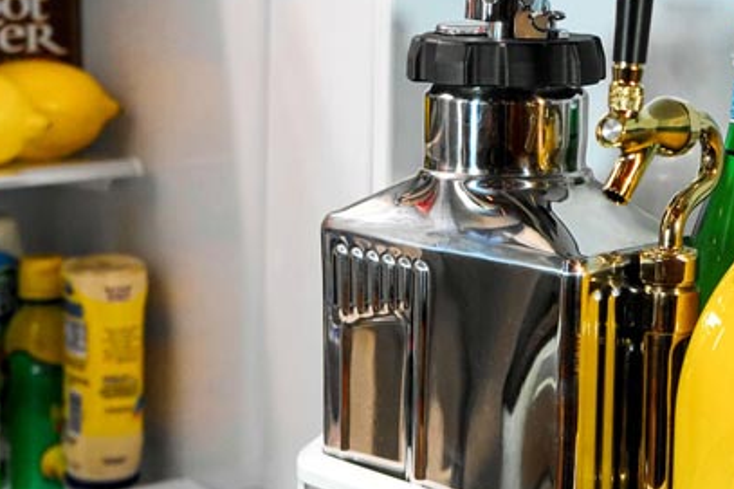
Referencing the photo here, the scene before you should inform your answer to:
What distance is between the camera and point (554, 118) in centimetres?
86

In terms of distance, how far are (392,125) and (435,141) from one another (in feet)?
0.73

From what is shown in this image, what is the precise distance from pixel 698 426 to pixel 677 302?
8cm

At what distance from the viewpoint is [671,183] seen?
1031 mm

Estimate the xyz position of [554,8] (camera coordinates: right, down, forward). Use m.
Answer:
(0.13, -0.17, 1.09)

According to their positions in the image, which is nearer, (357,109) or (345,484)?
(345,484)

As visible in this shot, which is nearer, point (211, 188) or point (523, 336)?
point (523, 336)

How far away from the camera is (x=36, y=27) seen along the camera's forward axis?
1.53m

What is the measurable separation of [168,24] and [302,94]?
210mm

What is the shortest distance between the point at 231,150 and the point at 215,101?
5 centimetres

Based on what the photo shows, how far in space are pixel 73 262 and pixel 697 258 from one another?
78cm

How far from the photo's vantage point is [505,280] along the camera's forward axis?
0.82 metres

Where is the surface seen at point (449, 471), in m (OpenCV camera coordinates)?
(0.05, 0.13, 0.86)

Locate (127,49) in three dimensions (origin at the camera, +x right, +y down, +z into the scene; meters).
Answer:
(-0.23, -0.19, 1.53)

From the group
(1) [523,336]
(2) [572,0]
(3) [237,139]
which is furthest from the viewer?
(3) [237,139]

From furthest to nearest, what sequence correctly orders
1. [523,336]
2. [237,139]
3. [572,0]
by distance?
1. [237,139]
2. [572,0]
3. [523,336]

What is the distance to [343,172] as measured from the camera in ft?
4.24

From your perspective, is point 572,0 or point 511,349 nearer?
point 511,349

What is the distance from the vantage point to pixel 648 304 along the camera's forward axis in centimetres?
83

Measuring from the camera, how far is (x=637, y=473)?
0.86 metres

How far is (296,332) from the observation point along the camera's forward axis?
1.36 meters

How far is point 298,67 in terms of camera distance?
1.32 m

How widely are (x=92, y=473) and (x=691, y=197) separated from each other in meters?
0.81
